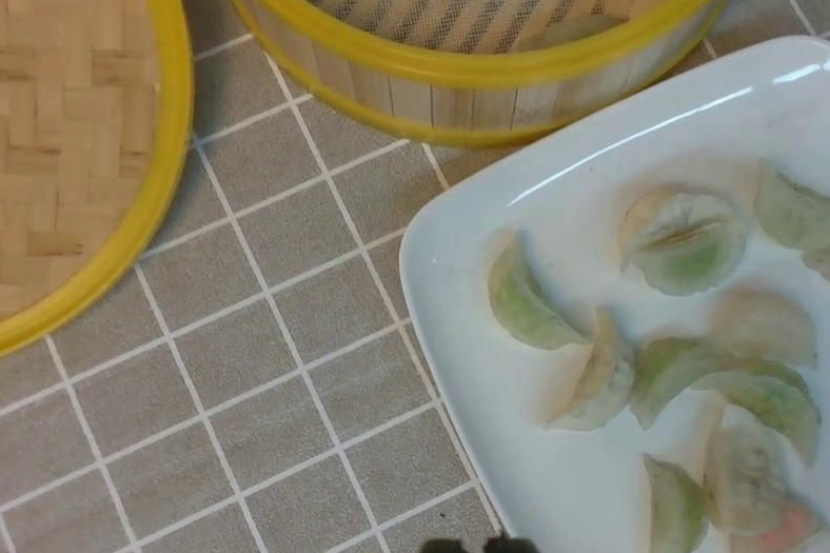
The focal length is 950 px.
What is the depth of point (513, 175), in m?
0.417
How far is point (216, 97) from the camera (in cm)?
44.3
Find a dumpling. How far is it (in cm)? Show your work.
Location: (526, 314)
Opposite edges: (495, 260), (554, 347)
Span in the image = √((554 - 495)² + (347 - 260)²) = 105 px
Real span ≈ 4.5 cm
Distance from the camera = focal length · real span / span in the image = 950 · 4.5 / 105 = 40.7 cm
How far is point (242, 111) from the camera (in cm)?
44.2
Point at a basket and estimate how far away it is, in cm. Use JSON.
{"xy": [428, 56], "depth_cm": 37.4}
